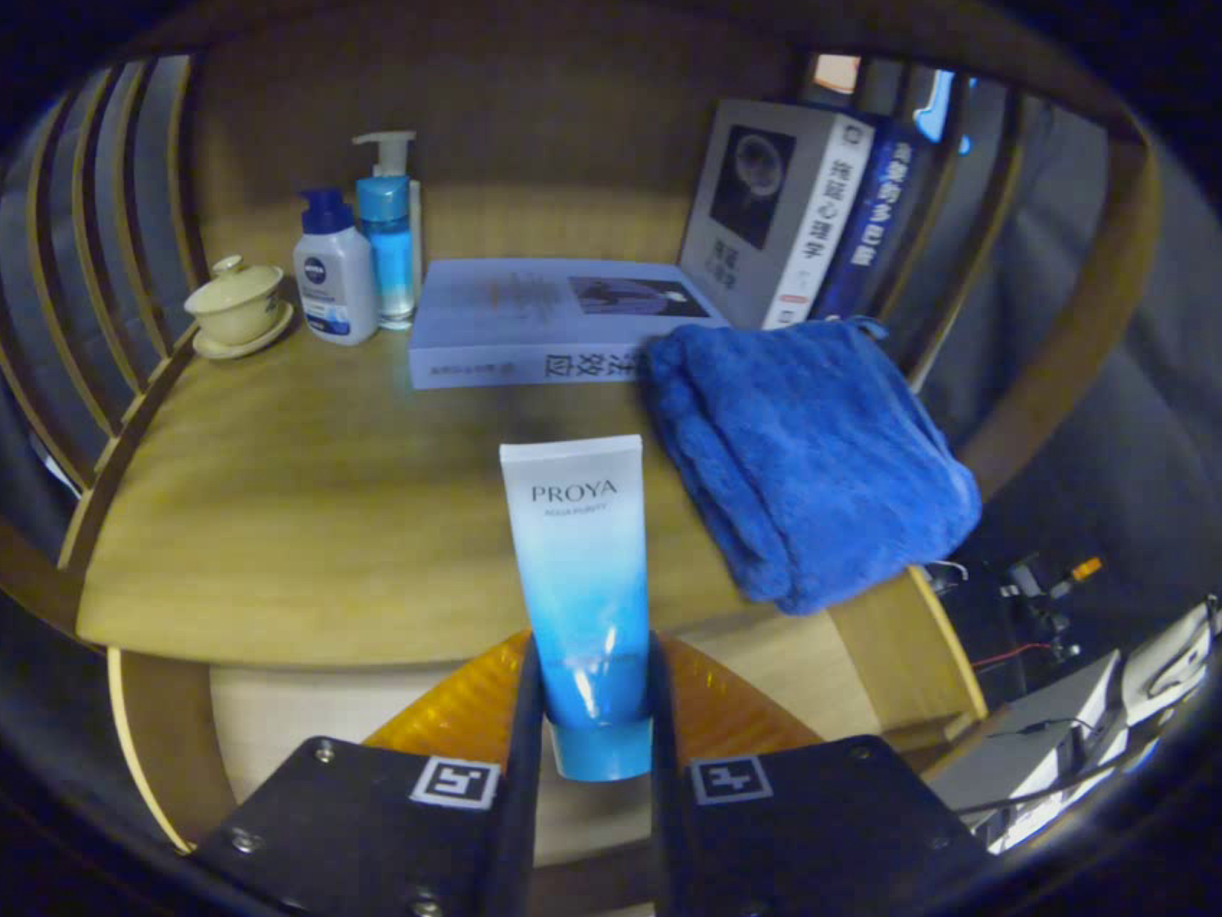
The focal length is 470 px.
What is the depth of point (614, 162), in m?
0.319
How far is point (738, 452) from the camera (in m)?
0.204
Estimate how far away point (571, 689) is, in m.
0.118
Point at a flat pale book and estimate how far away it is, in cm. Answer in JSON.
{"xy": [539, 320], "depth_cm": 30.3}
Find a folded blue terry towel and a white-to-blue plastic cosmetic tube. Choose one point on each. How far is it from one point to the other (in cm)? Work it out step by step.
Folded blue terry towel: pixel (804, 467), depth: about 19.4 cm
White-to-blue plastic cosmetic tube: pixel (578, 581), depth: about 12.1 cm
Gap in the image plane: about 10.1 cm
Depth gap = 19.4 - 12.1 = 7.3 cm
Total distance = sqrt(gap in the image plane^2 + depth gap^2) = sqrt(10.1^2 + 7.3^2) = 12.5 cm
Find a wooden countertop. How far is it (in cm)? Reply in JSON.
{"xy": [300, 503], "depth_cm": 21.2}
